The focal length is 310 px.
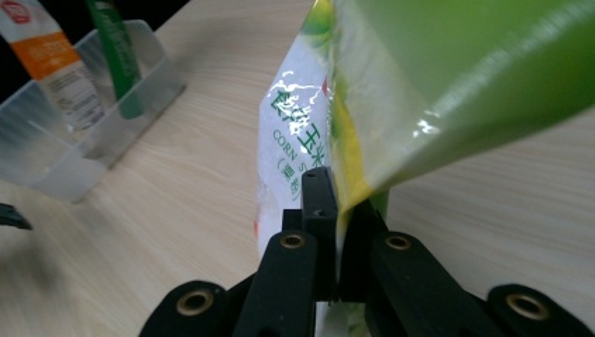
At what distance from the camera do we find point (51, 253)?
1.067ft

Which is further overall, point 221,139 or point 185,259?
point 221,139

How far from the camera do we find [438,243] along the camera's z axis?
18.6 centimetres

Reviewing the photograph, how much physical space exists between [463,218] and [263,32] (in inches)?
14.72

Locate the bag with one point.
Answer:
(423, 84)

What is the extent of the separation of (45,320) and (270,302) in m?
0.329

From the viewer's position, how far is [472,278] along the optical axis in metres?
0.167

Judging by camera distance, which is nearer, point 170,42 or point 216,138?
point 216,138

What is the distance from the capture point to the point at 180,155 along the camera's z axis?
0.341 metres

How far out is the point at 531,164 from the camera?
0.192 m

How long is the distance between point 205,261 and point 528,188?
22.9cm

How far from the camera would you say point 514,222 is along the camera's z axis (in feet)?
0.579

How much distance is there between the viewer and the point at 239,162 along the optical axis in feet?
0.969

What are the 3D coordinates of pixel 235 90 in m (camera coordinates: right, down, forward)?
(-0.077, -0.096, 0.376)

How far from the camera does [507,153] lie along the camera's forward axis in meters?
0.201

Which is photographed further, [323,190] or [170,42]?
[170,42]

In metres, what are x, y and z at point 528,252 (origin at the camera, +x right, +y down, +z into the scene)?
(0.126, 0.046, 0.165)

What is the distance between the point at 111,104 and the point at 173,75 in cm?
8.8
